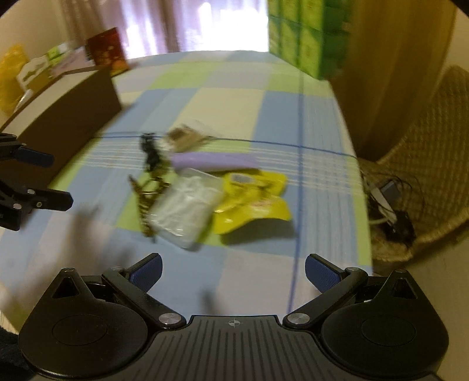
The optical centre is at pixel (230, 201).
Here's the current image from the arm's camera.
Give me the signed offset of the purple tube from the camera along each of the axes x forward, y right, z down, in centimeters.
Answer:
(28.6, -2.5, -5.4)
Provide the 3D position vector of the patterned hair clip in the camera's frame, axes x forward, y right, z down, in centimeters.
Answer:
(26.5, -11.0, -0.3)
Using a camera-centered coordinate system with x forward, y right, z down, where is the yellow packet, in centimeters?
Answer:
(23.4, 2.4, 0.0)
